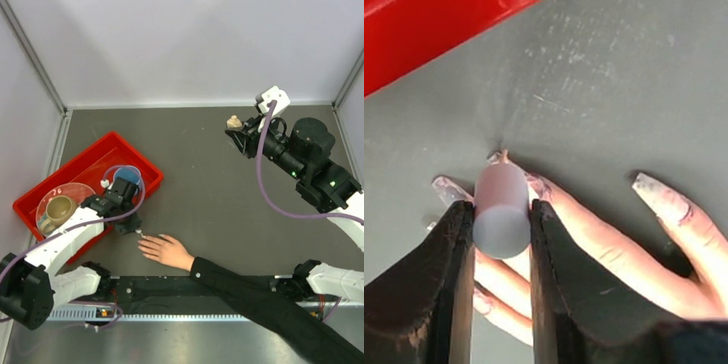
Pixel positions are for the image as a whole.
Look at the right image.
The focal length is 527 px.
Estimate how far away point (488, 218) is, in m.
0.133
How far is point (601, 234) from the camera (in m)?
0.194
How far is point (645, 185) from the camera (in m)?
0.203
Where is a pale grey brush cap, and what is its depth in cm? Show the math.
Position in the image: (501, 210)
Edge pixels: (476, 210), (527, 210)
Size in pixels = 527 - 476 = 51 px
Real size: about 1.3 cm
Depth = focal length * real size / size in pixels = 527 * 1.3 / 51 = 13.4 cm
